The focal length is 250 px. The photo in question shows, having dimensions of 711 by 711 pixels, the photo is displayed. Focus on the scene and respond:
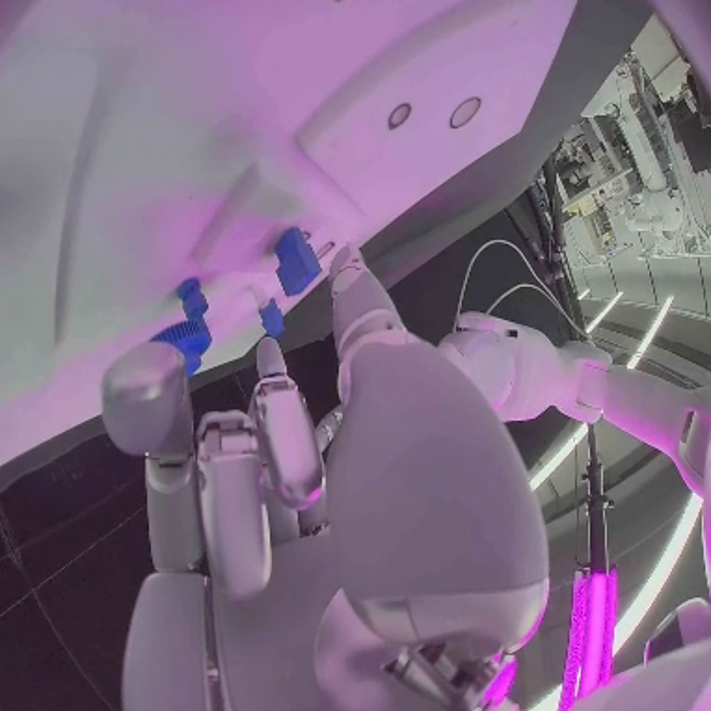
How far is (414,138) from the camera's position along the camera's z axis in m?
0.117

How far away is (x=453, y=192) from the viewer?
0.243m

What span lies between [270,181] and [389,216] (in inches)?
5.44

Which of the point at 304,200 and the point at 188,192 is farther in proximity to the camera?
the point at 304,200

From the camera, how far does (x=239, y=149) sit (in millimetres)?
74

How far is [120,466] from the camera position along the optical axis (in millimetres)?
457

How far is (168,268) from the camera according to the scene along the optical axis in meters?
0.096

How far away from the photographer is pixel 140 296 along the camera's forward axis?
9.4 cm

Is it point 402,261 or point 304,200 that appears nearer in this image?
point 304,200

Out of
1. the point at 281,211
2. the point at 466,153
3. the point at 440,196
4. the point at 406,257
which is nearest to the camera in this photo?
the point at 281,211

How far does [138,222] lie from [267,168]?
0.052m

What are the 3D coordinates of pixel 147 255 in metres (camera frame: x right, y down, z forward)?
(-0.085, -0.036, 0.080)

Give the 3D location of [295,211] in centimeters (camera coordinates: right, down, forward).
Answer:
(-3.1, -6.1, 12.2)

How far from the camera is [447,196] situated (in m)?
0.244

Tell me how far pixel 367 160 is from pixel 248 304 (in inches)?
5.25

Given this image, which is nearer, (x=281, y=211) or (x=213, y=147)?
(x=213, y=147)

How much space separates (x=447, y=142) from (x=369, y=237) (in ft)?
0.349

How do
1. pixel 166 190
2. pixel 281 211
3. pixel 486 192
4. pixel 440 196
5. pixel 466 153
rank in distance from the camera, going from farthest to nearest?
pixel 486 192, pixel 440 196, pixel 466 153, pixel 281 211, pixel 166 190

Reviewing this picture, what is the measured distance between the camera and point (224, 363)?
12.20 inches

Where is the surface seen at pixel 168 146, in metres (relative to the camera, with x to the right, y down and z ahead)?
(-0.054, -0.052, 0.053)

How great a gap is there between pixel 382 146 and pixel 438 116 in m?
0.034

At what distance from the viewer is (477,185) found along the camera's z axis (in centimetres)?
25.9

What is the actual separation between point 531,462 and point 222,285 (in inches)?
58.96
